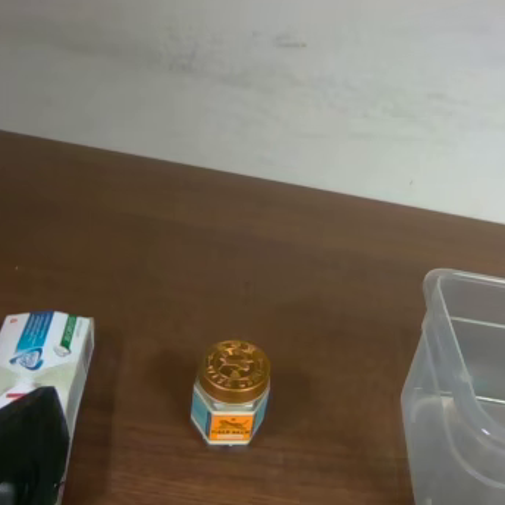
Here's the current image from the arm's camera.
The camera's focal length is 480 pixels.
Distance between the small gold-lidded jar near <232, 382> and the box near <43, 348> please
I need it in mm.
115 mm
What would the small gold-lidded jar near <232, 382> measure tip to tip, in mm?
59 mm
How broad is the small gold-lidded jar near <232, 382>, in mm?
41 mm
What's the z-distance of the small gold-lidded jar near <232, 382> from the camera, in mm?
255 mm
